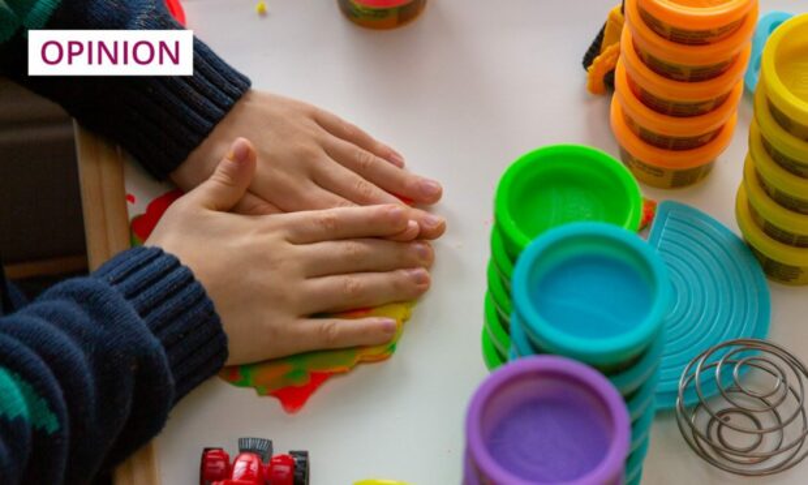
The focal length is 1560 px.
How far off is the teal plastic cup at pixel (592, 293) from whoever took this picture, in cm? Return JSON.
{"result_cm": 62.3}

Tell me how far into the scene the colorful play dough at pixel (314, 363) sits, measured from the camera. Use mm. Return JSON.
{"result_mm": 735}

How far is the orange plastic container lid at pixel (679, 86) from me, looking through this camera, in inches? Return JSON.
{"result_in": 29.4}

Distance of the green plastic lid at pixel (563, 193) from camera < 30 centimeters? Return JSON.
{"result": false}

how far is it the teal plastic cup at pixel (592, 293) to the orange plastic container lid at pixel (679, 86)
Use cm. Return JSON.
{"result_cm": 16.5}

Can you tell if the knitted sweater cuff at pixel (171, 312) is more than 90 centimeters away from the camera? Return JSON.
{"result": false}

